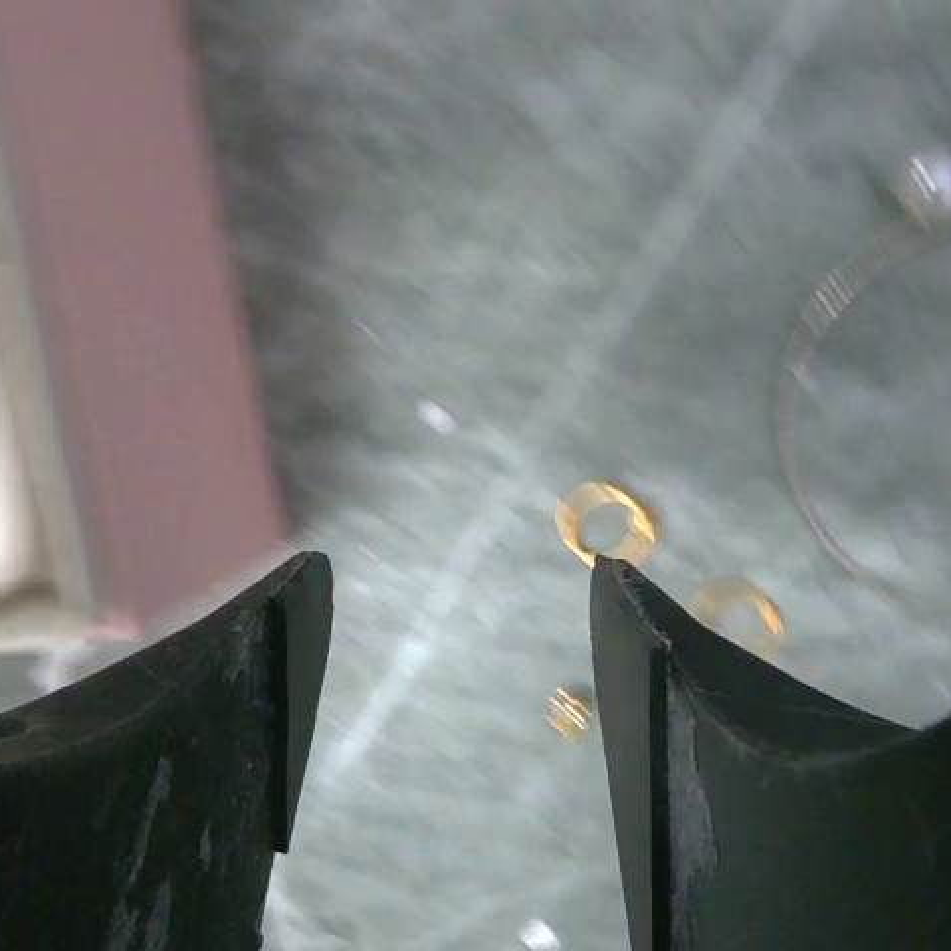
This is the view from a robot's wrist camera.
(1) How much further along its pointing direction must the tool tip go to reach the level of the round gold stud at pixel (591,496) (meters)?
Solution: 0.064 m
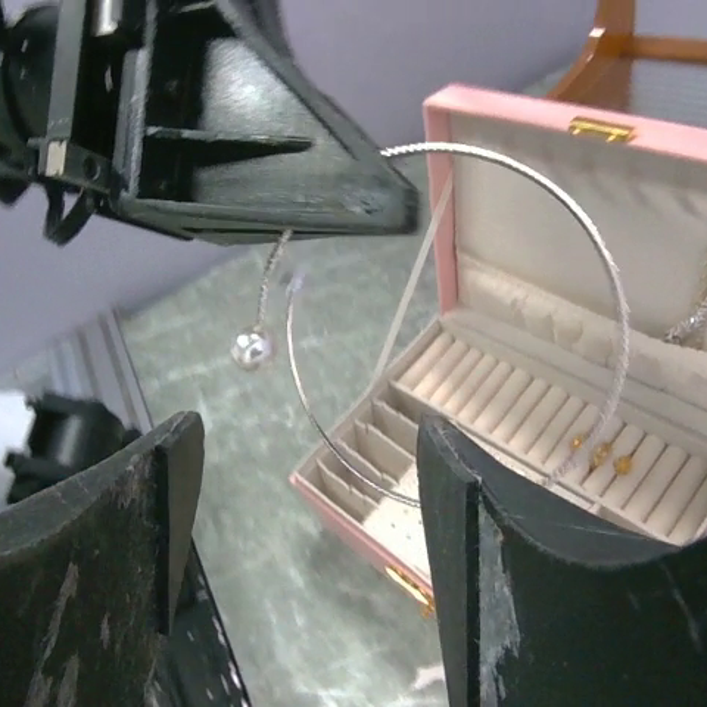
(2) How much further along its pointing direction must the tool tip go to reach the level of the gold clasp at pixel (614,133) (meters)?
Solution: 0.199 m
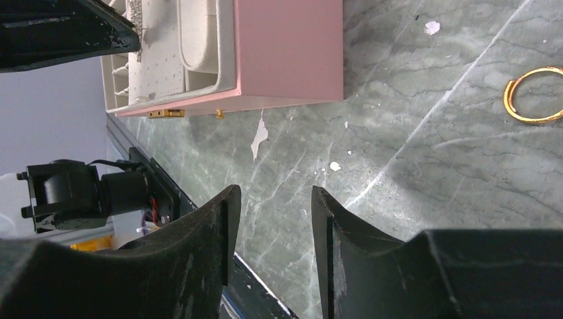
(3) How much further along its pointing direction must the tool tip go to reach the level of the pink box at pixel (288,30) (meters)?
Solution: 0.060 m
